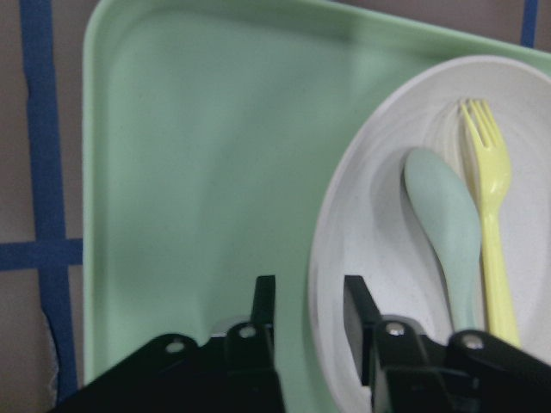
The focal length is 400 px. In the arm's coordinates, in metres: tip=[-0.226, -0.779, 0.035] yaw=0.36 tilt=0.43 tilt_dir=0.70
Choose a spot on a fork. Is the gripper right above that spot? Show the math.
Fork: pixel (491, 148)
Where the gripper would land: (311, 302)
Gap right in the picture: about 0.096 m
Gap up in the picture: about 0.062 m
Picture right, in the arm's axes = (cos(yaw), sin(yaw)) = (cos(0.36), sin(0.36)) = (0.936, 0.352)
Picture up, in the arm's axes = (-sin(yaw), cos(yaw)) = (-0.352, 0.936)
Move = gap right * picture right + gap up * picture up = 0.096 * (0.936, 0.352) + 0.062 * (-0.352, 0.936) = (0.068, 0.092) m
Target = tip + move = (-0.226, -0.779) + (0.068, 0.092) = (-0.158, -0.687) m
Distance to move = sqrt(0.068^2 + 0.092^2) = 0.114 m
Lined up (within 0.02 m)? 0.114 >= 0.02, so no
